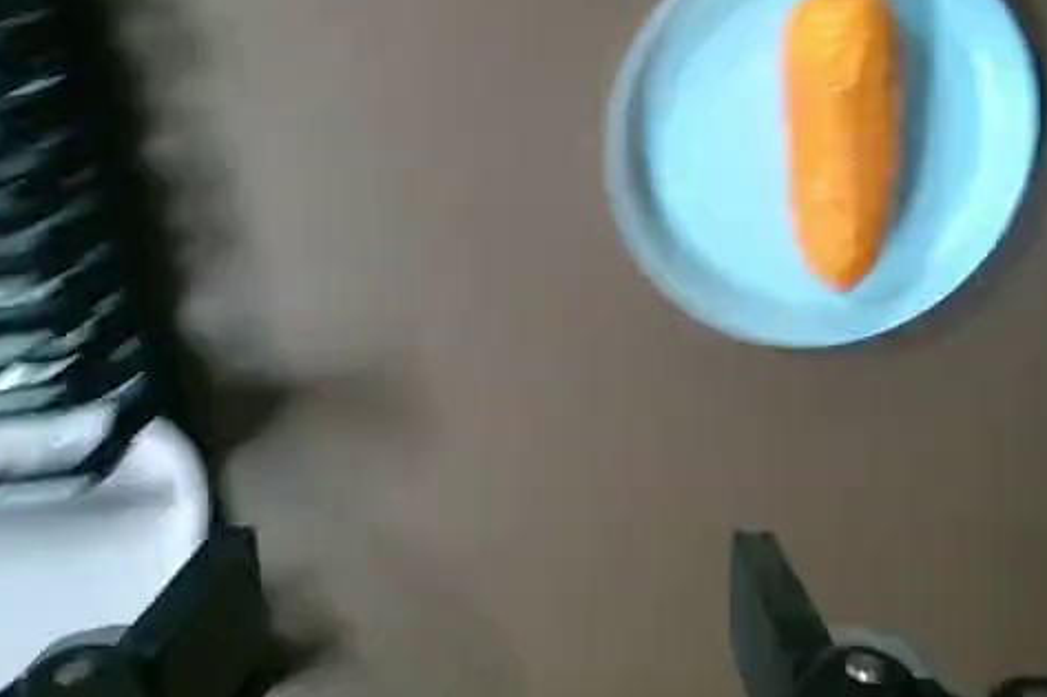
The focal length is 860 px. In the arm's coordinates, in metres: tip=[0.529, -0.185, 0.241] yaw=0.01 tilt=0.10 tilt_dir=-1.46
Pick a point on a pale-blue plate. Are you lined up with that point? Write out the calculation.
Pale-blue plate: pixel (722, 217)
Where the gripper would land: (524, 243)
Offset right in the image ~ 0.091 m
Offset up in the image ~ 0.012 m
Image right, in the arm's axes = (cos(yaw), sin(yaw)) = (cos(0.01), sin(0.01)) = (1.000, 0.010)
Image up, in the arm's axes = (-sin(yaw), cos(yaw)) = (-0.010, 1.000)
Move = offset right * image right + offset up * image up = 0.091 * (1.000, 0.010) + 0.012 * (-0.010, 1.000) = (0.091, 0.013) m
Goal = tip + move = (0.529, -0.185) + (0.091, 0.013) = (0.620, -0.172) m
Length of the move = sqrt(0.091**2 + 0.013**2) = 0.092 m
Lined up (within 0.02 m)? 0.092 >= 0.02, so no
